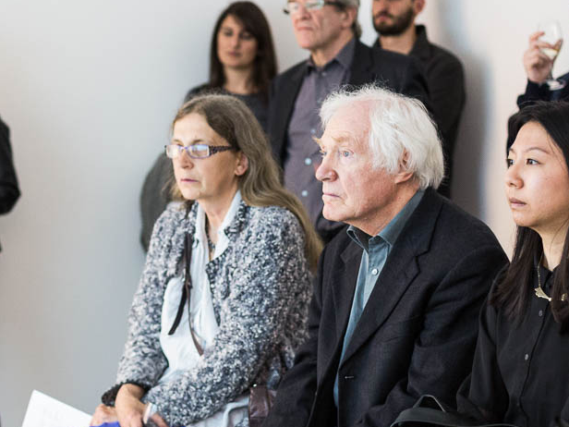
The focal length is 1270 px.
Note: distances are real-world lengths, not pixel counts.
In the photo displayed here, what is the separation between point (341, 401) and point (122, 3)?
280 cm

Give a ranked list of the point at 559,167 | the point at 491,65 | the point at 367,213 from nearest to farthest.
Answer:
1. the point at 559,167
2. the point at 367,213
3. the point at 491,65

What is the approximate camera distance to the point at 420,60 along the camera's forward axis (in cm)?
477

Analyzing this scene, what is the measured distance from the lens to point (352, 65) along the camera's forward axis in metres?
4.46

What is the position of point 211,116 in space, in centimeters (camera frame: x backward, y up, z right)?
(-310, 23, -18)

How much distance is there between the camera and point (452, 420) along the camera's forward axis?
7.30 ft

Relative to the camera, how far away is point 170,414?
2.87m

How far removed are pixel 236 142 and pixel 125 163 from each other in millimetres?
2039

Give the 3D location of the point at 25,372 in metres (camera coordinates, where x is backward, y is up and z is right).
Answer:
(-4.90, -0.62, -1.01)

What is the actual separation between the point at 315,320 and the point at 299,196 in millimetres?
1699

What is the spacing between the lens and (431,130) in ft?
8.88

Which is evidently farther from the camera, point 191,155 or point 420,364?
point 191,155

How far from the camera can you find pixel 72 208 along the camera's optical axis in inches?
197

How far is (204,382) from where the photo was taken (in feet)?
9.48

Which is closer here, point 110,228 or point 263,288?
point 263,288

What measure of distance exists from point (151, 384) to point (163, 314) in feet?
0.60

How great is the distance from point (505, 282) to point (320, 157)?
2.00m

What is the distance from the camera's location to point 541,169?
227cm

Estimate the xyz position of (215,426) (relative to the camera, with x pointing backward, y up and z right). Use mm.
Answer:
(-2910, -491, -159)

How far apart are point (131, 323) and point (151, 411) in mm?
397

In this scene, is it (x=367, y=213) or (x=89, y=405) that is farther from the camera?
(x=89, y=405)

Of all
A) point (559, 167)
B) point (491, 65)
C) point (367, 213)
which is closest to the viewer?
point (559, 167)

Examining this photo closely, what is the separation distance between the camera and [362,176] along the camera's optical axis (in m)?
2.64
